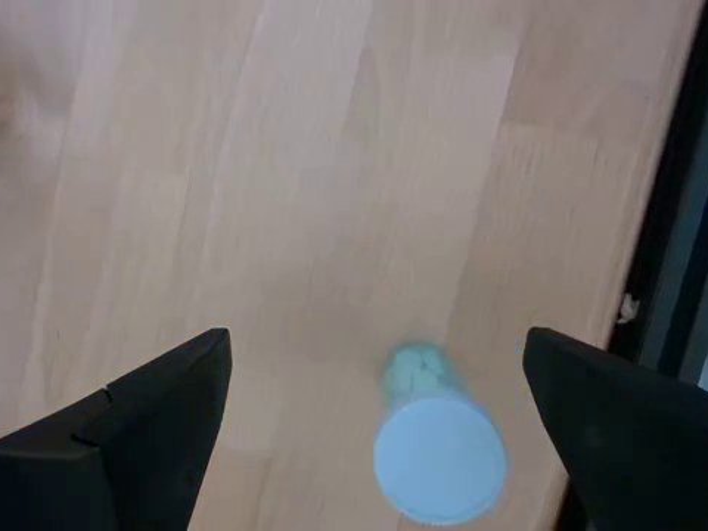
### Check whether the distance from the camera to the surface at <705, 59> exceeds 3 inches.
yes

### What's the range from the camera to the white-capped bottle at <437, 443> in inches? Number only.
3.8

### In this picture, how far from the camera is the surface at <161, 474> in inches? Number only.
2.8

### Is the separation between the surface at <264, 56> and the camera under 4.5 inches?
no

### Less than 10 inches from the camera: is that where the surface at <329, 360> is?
yes

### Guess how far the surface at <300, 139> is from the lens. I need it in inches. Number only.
6.2

